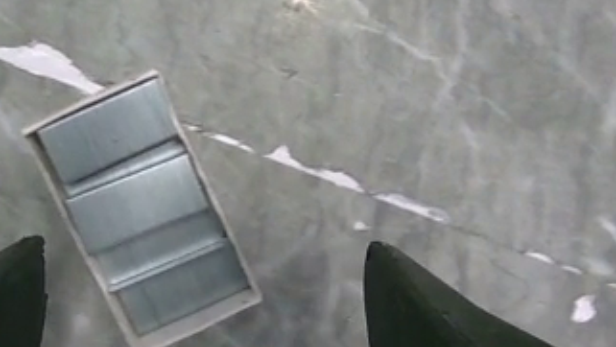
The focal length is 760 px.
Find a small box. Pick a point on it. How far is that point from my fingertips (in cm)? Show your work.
Where the fingertips would meet: at (199, 266), depth ≈ 14.9 cm
Small box: at (121, 167), depth ≈ 16.7 cm
Ahead = object depth - fingertip depth = 16.7 - 14.9 = 1.8 cm
Right of the fingertips ≈ -1.8 cm
Down from the fingertips ≈ -1.9 cm
Straight-line distance = √(ahead² + right² + down²) = √(1.8² + (-1.8)² + (-1.9)²) = 3.2 cm
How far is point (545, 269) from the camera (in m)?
0.181
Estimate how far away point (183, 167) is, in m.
0.168
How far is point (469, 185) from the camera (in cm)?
17.5
